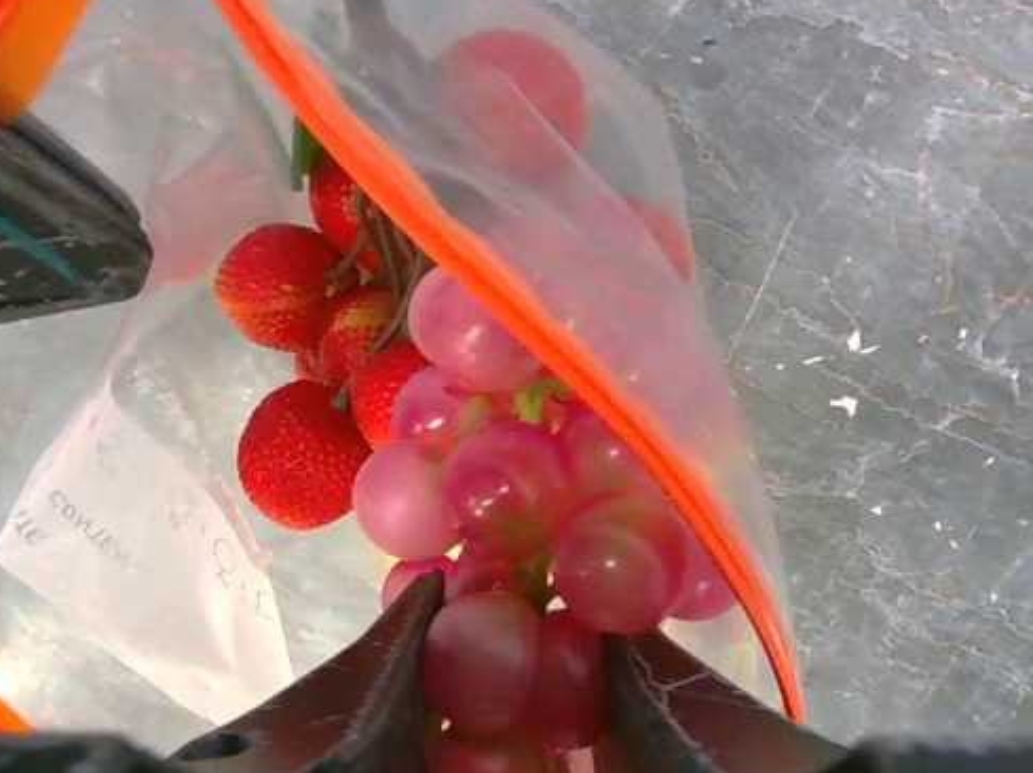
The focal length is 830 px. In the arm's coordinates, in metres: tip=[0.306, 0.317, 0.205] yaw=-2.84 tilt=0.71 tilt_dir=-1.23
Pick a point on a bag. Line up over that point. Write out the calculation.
Bag: at (11, 615)
Where the gripper would land: (515, 583)
Offset right in the image: about -0.230 m
Offset up in the image: about -0.075 m
Image right, in the arm's axes = (cos(yaw), sin(yaw)) = (cos(-2.84), sin(-2.84)) = (-0.955, -0.297)
Image up, in the arm's axes = (-sin(yaw), cos(yaw)) = (0.297, -0.955)
Move = offset right * image right + offset up * image up = -0.230 * (-0.955, -0.297) + (-0.075) * (0.297, -0.955) = (0.197, 0.140) m
Goal = tip + move = (0.306, 0.317) + (0.197, 0.140) = (0.503, 0.457) m
Distance to move = sqrt(0.197^2 + 0.140^2) = 0.242 m
Lined up before moving (within 0.02 m)? 0.242 >= 0.02, so no
